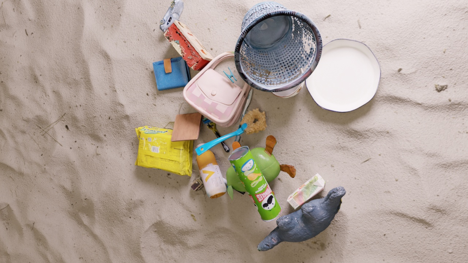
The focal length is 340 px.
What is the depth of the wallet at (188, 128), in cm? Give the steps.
Edges: (173, 127), (199, 127)
True size across the line of sight ≈ 9.1 cm
Apparent size = 199 - 173 = 26 px
Distance = focal length * true size / apparent size = 340 * 9.1 / 26 = 119.0 cm
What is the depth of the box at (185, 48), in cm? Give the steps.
Edges: (170, 25), (204, 66)
True size across the line of sight ≈ 17.8 cm
Apparent size = sqrt((204 - 170)^2 + (66 - 25)^2) = 53 px
Distance = focal length * true size / apparent size = 340 * 17.8 / 53 = 114.2 cm
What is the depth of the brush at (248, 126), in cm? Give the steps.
Edges: (195, 149), (266, 121)
True size across the line of sight ≈ 24.2 cm
Apparent size = sqrt((266 - 195)^2 + (149 - 121)^2) = 76 px
Distance = focal length * true size / apparent size = 340 * 24.2 / 76 = 108.3 cm
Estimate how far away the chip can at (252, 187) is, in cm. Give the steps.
Edges: (236, 149), (274, 219)
True size across the line of sight ≈ 24.0 cm
Apparent size = sqrt((274 - 236)^2 + (219 - 149)^2) = 80 px
Distance = focal length * true size / apparent size = 340 * 24.0 / 80 = 102.0 cm
